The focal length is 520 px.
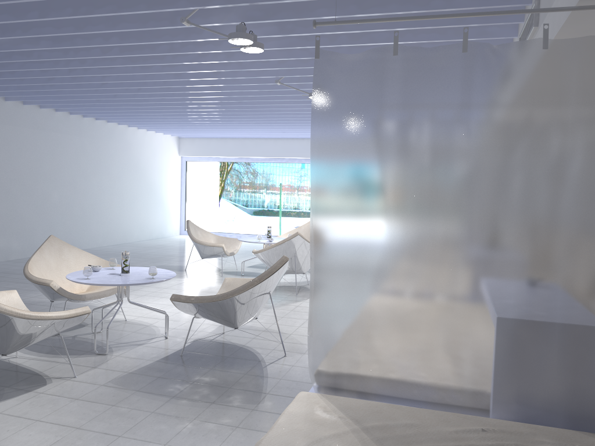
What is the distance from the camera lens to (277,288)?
256 inches

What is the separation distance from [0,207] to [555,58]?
809cm

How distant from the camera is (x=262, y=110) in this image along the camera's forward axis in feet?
26.8

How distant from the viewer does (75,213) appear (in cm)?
947

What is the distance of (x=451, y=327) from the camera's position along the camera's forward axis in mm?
2151

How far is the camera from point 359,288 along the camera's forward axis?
7.38ft

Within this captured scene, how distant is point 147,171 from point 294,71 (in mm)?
7039

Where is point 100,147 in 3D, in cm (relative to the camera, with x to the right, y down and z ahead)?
(-384, -148, 1005)

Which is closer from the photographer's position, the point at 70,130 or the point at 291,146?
the point at 70,130

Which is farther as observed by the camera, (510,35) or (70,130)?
(70,130)

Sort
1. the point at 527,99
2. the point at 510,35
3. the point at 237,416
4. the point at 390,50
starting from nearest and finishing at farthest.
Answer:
1. the point at 527,99
2. the point at 390,50
3. the point at 237,416
4. the point at 510,35

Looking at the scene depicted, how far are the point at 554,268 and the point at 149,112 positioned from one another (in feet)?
25.8

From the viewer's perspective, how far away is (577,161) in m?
1.97

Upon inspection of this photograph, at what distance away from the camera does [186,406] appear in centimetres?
292

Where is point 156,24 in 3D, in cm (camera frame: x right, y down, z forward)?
(-109, -153, 395)

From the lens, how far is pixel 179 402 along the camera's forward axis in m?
2.97

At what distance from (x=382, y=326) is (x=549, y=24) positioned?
5.61 feet

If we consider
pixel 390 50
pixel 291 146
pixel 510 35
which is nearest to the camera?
pixel 390 50

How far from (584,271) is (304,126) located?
811cm

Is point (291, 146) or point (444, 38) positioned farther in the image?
point (291, 146)

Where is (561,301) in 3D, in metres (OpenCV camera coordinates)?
(1.03, 0.31, 2.02)

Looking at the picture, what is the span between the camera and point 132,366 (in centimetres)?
355

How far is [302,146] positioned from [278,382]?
9.14m
